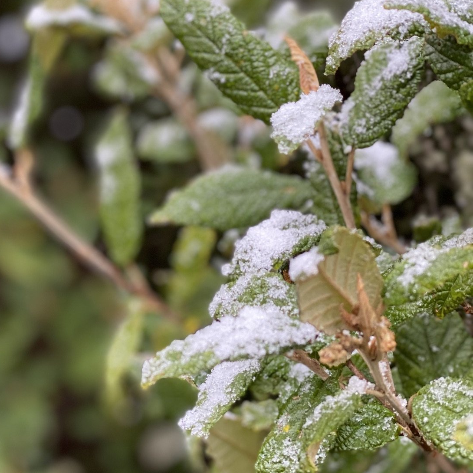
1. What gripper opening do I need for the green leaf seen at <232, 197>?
1.9 cm
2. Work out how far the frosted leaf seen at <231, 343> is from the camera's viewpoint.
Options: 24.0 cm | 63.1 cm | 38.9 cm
24.0 cm
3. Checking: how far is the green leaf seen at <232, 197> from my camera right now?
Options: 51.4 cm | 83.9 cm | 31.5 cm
31.5 cm
